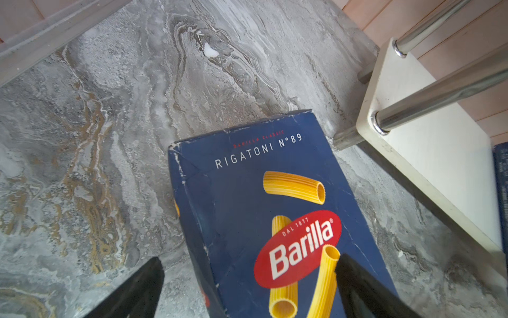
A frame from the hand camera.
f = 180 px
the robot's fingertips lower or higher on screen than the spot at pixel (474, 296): higher
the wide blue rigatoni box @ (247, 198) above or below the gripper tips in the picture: above
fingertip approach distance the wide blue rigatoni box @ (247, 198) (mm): 46
